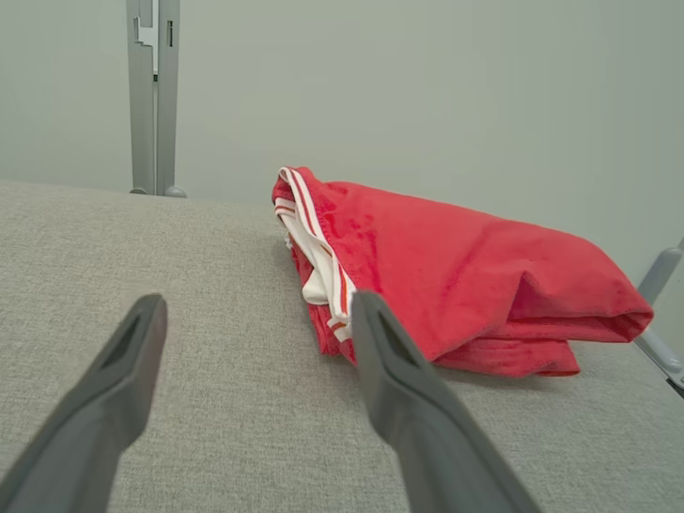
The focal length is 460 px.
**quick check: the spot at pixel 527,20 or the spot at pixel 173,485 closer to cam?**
the spot at pixel 173,485

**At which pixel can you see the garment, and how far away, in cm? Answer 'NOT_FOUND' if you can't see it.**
467,272, 29.0 cm

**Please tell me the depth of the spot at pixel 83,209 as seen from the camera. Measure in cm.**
35.9 cm

